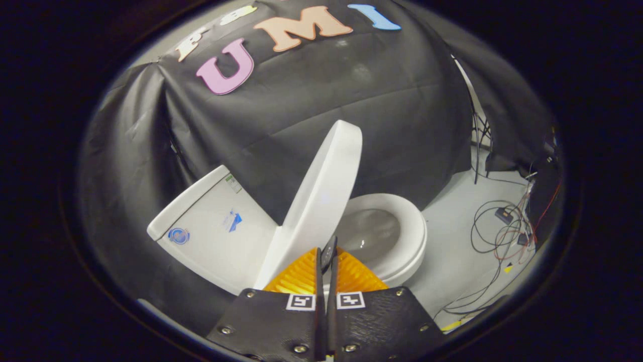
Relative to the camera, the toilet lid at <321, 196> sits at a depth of 128 millimeters.
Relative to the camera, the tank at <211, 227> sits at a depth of 328 millimeters.
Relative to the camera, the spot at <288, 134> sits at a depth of 656 millimeters.
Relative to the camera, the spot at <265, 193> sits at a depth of 828 millimeters.
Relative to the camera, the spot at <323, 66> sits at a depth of 481 millimeters.
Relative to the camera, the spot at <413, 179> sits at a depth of 722 millimeters.
